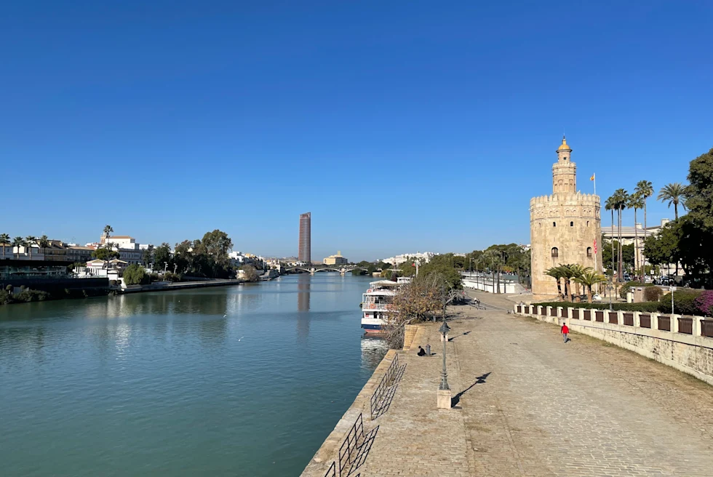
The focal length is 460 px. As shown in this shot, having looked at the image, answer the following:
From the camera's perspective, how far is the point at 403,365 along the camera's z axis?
68.7 feet

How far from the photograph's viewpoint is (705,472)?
9828mm

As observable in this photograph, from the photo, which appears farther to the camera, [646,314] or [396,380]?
[646,314]

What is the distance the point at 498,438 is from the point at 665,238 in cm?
5134

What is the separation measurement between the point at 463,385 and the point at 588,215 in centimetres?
3898

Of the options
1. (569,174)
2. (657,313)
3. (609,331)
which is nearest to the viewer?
(657,313)

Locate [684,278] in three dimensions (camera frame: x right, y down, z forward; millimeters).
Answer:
(38359, 4641, 54188)

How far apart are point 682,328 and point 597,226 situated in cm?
3402

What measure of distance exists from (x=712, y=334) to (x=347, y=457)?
47.2 ft

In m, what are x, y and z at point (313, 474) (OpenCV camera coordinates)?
(-0.92, 5.01, 9.82)

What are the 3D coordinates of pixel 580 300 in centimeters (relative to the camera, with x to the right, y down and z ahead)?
(2153, 599, 4456)

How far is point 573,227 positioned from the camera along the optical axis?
161 ft

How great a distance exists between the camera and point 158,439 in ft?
58.1

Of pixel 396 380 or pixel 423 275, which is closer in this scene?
pixel 396 380

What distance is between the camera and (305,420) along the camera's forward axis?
19.5 meters

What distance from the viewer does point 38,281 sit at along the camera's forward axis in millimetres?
75625

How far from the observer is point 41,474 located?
15047mm

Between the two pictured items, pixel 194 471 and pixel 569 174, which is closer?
pixel 194 471

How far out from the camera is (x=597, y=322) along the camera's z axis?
27.7 metres

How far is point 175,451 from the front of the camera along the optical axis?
54.3 feet

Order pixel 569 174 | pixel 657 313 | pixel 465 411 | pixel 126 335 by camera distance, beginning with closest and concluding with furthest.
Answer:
pixel 465 411, pixel 657 313, pixel 126 335, pixel 569 174

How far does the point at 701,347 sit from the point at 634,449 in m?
8.67

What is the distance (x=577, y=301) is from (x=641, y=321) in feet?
77.7
